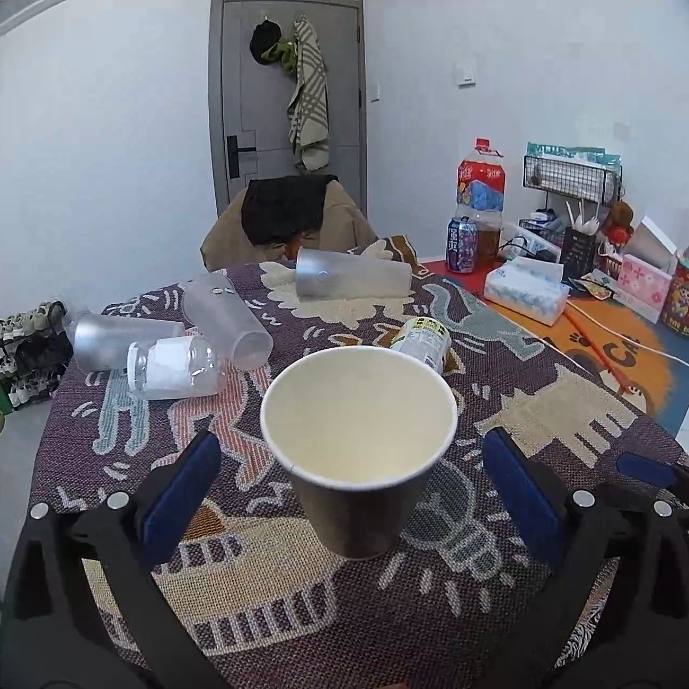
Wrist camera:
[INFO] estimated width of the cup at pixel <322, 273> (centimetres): 7.3
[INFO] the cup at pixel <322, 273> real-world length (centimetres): 19.2
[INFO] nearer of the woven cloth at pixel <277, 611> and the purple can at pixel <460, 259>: woven cloth
